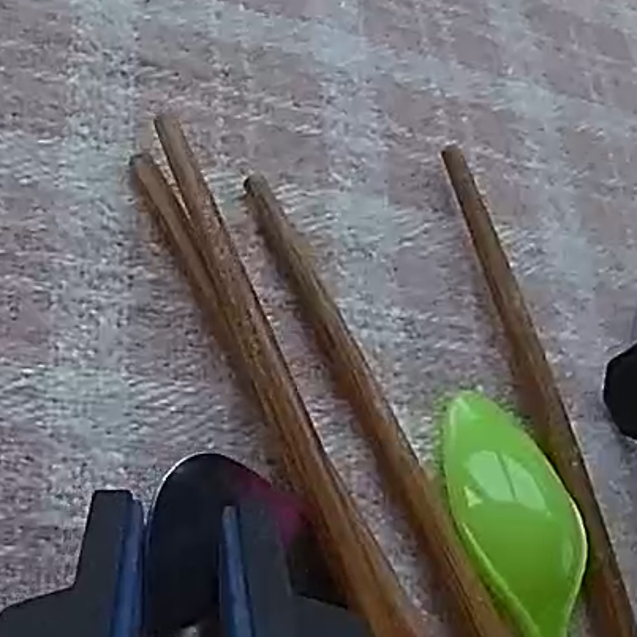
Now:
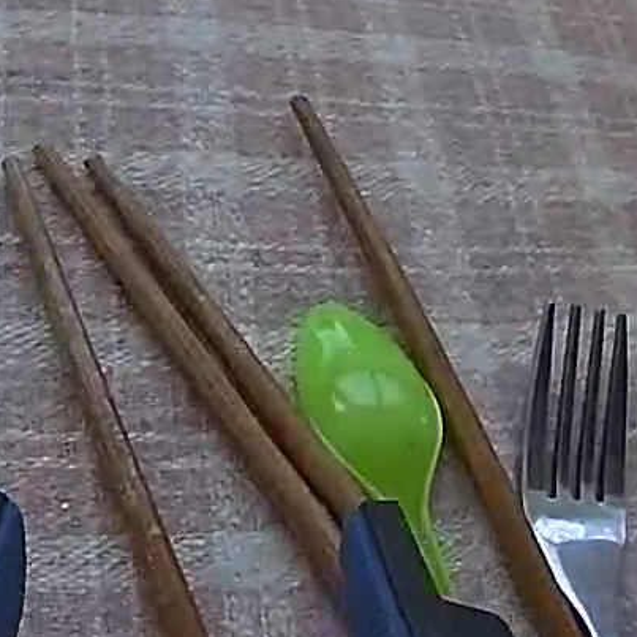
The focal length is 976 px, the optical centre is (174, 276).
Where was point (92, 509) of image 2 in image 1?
hidden
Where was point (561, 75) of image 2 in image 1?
out of view
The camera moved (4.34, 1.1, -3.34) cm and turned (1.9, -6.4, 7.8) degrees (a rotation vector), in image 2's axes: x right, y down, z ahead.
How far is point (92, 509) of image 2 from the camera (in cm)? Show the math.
Match in image 1: hidden, so can't triangulate
Depth ≈ 16.0 cm
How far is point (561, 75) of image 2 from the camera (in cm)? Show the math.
Match in image 1: out of view, so can't triangulate
Depth ≈ 23.8 cm
